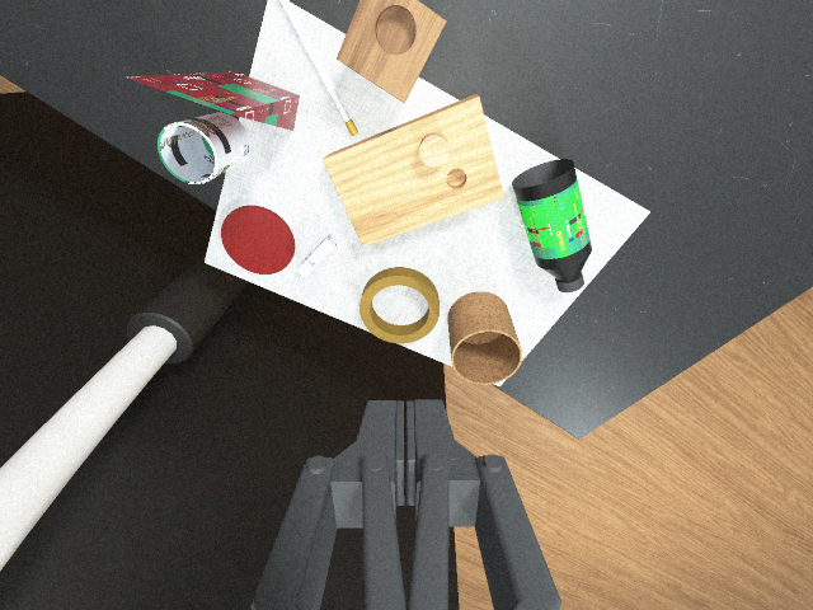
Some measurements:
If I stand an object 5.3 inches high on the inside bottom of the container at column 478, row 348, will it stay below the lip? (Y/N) N
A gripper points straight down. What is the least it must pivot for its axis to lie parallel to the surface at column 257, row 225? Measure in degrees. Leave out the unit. 90
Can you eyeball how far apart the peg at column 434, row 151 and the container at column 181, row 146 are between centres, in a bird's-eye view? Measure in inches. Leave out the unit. 8.8
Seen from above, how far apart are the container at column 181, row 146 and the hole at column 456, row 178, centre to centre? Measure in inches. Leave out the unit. 9.8
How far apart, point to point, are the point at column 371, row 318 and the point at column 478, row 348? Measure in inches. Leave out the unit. 6.0
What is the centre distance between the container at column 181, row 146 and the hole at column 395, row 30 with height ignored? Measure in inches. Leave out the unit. 8.3
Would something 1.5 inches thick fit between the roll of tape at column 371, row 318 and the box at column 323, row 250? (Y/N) Y
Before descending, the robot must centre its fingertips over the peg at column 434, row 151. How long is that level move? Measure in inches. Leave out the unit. 1.3
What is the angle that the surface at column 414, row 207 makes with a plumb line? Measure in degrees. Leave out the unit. 90
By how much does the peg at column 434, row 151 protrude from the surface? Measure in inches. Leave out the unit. 0.7
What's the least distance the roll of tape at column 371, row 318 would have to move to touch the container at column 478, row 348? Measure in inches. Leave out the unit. 0.6
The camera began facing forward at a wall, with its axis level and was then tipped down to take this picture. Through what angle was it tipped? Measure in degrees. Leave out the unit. 58
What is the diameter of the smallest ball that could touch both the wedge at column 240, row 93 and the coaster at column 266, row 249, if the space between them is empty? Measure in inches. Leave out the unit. 3.7
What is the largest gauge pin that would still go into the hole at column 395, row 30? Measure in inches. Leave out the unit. 1.3
